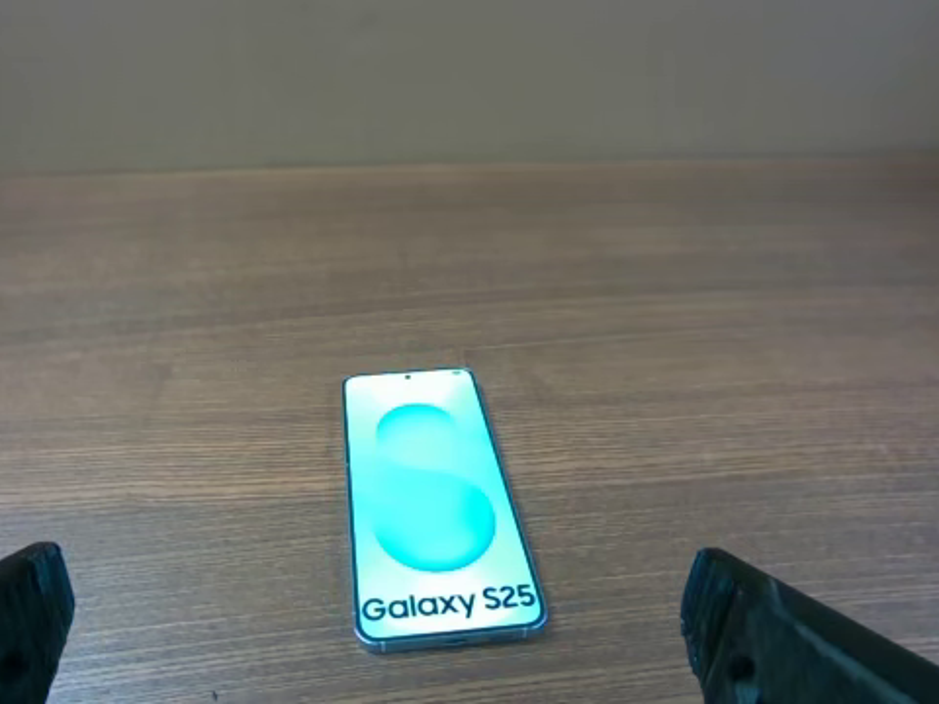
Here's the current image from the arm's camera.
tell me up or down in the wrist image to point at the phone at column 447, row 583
down
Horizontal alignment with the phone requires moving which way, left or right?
right
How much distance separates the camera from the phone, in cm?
23.6
